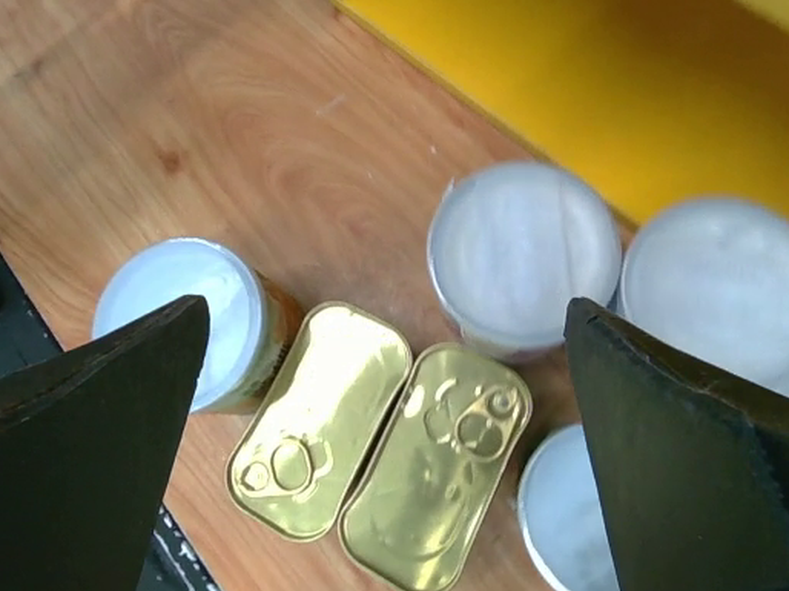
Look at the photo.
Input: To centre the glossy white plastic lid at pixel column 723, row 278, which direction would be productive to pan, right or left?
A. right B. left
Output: A
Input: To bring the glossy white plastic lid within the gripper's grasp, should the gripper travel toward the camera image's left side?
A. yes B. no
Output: B
